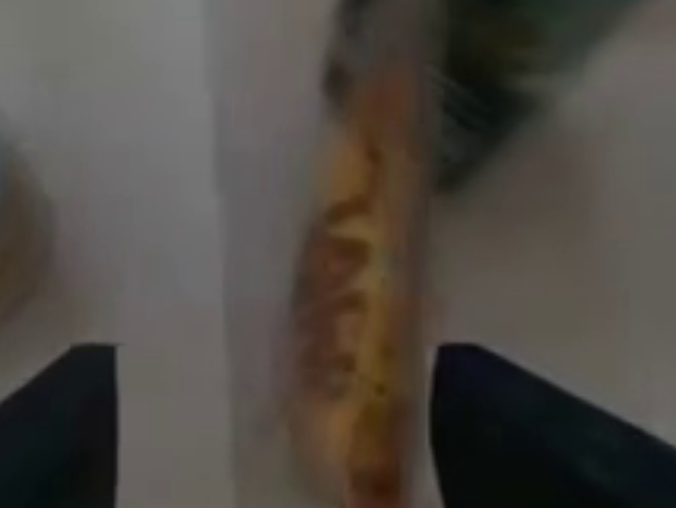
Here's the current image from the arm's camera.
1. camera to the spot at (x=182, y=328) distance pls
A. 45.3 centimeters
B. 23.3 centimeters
B
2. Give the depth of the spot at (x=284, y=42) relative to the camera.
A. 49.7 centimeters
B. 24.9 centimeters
B
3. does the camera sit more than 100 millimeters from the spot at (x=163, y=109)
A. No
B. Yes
B
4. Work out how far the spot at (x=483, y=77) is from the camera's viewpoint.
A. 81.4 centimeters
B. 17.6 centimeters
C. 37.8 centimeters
B
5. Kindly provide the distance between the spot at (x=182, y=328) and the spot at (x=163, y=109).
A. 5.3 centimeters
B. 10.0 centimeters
A
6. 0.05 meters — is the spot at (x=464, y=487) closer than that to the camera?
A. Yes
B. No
B
